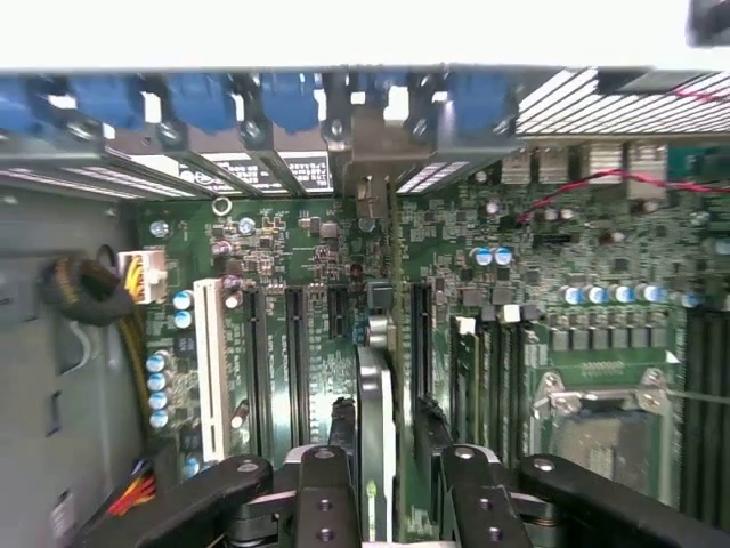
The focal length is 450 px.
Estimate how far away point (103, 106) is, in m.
0.097
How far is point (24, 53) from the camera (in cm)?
6.7
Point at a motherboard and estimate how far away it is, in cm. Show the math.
Pixel: (533, 313)
Edges: (150, 387), (690, 315)
Apparent size = sqrt((690 - 150)^2 + (387 - 315)^2) = 545 px
Actual size: about 27.5 cm
Distance from the camera = focal length * actual size / apparent size = 450 * 27.5 / 545 = 22.7 cm
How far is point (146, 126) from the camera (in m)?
0.106
